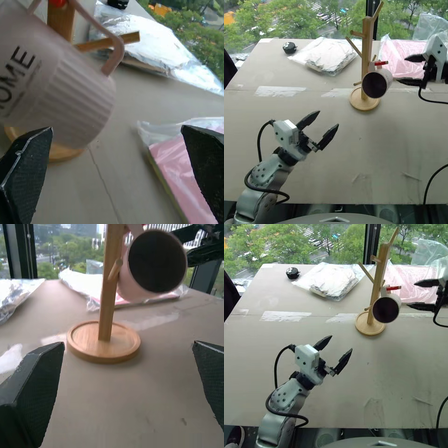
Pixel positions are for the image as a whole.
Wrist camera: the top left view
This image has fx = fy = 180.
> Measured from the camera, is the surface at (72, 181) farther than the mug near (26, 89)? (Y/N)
Y
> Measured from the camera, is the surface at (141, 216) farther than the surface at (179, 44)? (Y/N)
N
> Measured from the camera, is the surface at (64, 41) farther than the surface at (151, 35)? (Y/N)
N
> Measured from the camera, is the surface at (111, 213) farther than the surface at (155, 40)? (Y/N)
N
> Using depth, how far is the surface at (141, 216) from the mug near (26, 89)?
7.1 inches
